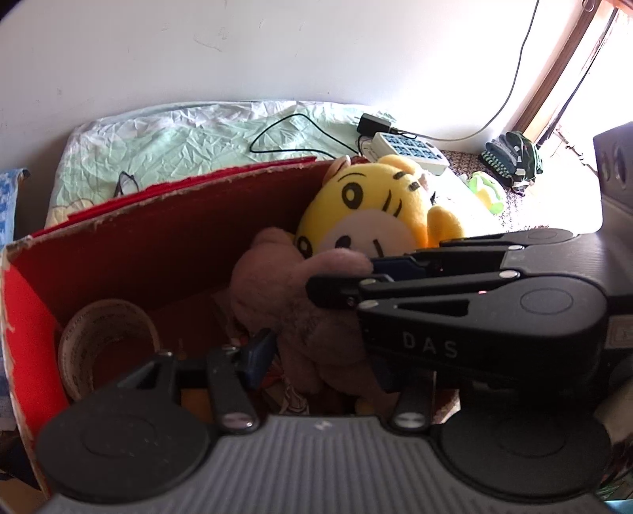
(1) whats closer to the camera the surface at column 537, row 146 or the surface at column 501, row 155
Tell me briefly.
Solution: The surface at column 501, row 155, I think.
(2) Could you figure out which of the surface at column 297, row 217 and the surface at column 548, row 222 is farther away? Answer in a sentence.
Solution: The farther one is the surface at column 548, row 222.
(3) What is the depth value of the surface at column 451, row 162? Tell me briefly.
Solution: Approximately 100.7 cm.
(4) Quick one: depth of the surface at column 301, row 499? Tell me briefly.
Solution: Looks like 3.9 cm.
(5) i need the depth for the surface at column 138, row 260
Tell me briefly.
Solution: Roughly 17.8 cm from the viewpoint.
